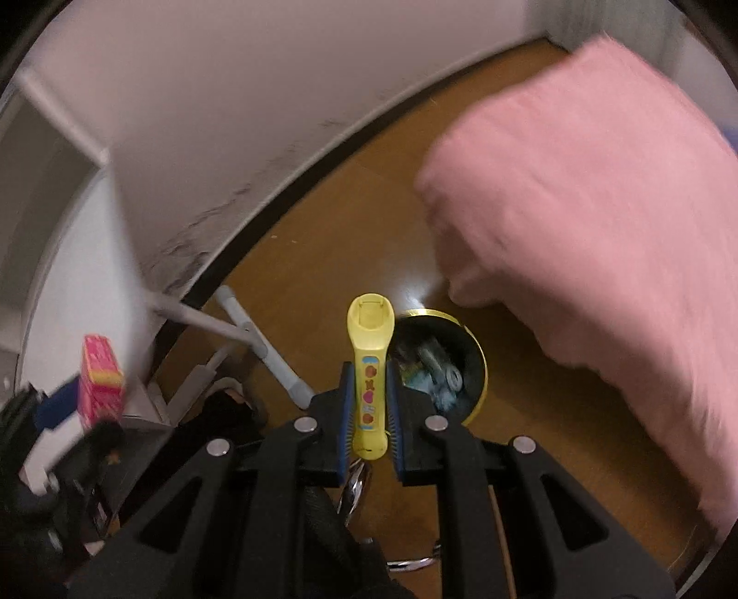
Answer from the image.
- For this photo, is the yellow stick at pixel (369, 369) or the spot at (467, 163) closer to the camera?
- The yellow stick at pixel (369, 369)
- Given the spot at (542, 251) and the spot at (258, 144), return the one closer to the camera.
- The spot at (542, 251)
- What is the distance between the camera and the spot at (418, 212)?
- Approx. 878 mm
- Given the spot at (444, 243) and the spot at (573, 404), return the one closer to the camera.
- The spot at (444, 243)
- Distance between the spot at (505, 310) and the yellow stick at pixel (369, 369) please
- Approx. 710 mm
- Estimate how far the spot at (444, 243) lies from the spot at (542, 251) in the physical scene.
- Approx. 194 mm
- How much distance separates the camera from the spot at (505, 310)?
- Approx. 728 mm
